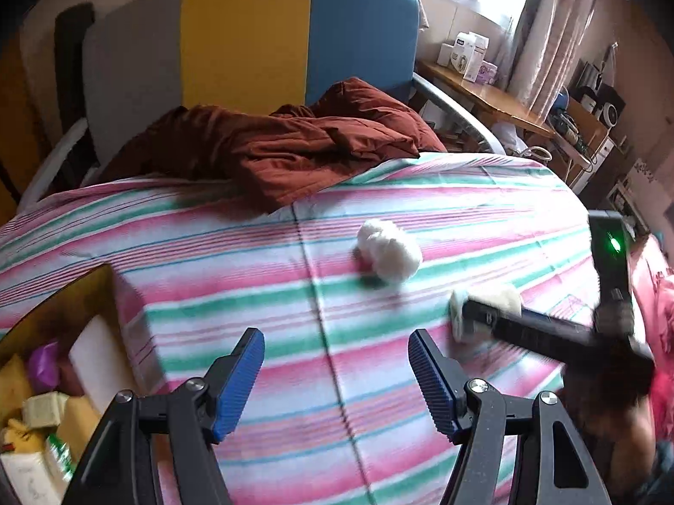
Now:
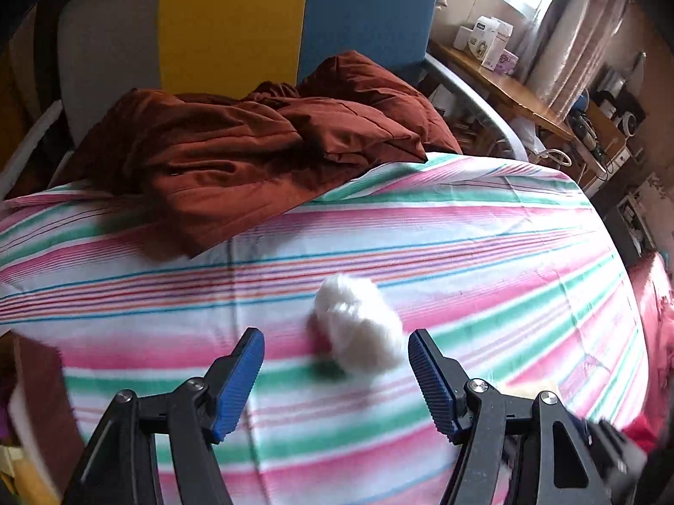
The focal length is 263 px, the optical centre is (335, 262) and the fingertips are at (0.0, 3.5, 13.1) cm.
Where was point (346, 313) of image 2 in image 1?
[380, 236]
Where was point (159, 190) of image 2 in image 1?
[248, 169]
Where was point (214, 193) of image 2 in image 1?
[285, 172]
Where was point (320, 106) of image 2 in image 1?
[339, 121]
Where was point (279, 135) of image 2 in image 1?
[319, 140]
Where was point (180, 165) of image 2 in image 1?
[259, 154]
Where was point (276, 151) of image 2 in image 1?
[319, 150]
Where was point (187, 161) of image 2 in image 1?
[263, 152]
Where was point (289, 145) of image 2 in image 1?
[326, 146]
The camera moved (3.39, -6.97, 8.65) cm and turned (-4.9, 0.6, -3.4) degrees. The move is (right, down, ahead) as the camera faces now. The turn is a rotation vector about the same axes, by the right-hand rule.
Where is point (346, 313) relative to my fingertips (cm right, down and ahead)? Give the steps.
Match in image 1: (380, 236)
Lens distortion: small
Without the rotation = (380, 236) rotated by (4.9, -0.6, 3.4) degrees = (380, 216)
Shift in y = 216 − 313 = -97 px
Pixels from centre = 216 − 262 = -46 px
Depth = (focal length × move down − pixels from centre × move ahead) ÷ shift = (263 × (-6.97) − (-46) × 8.65) ÷ (-97) = (-1833.11 − (-397.9)) ÷ (-97) = -1435.21 ÷ (-97) = 14.8 cm
Right of the camera = (x − centre x) × depth ÷ focal length = (346 − 335) × 14.8 ÷ 263 = 0.6 cm
Down from the camera = (y − centre y) × depth ÷ focal length = (313 − 262) × 14.8 ÷ 263 = 2.9 cm
From the fingertips = (right, down, depth) − fingertips = (0.6, 2.9, 14.8) − (0.0, 3.5, 13.1) = (0.6, -0.6, 1.7) cm
Is that point where the fingertips would close? no
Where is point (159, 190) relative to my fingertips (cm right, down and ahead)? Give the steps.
Match in image 1: (248, 169)
Lens distortion: too large to triangulate
Depth ≈ 14.2 cm
Right of the camera ≈ -11.7 cm
Down from the camera ≈ -4.8 cm
From the fingertips = (right, down, depth) − fingertips = (-11.7, -4.8, 14.2) − (0.0, 3.5, 13.1) = (-11.7, -8.3, 1.1) cm
Is that point where the fingertips would close? no
